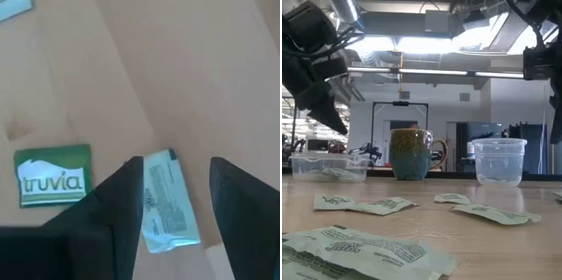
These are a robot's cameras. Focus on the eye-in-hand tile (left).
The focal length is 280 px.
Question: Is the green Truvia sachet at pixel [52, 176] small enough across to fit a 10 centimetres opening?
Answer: yes

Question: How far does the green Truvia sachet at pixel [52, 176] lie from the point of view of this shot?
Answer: about 18.7 centimetres

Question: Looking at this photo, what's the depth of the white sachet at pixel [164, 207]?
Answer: about 18.0 centimetres

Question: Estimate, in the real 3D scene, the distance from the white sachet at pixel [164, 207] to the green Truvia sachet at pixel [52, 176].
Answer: about 7.7 centimetres

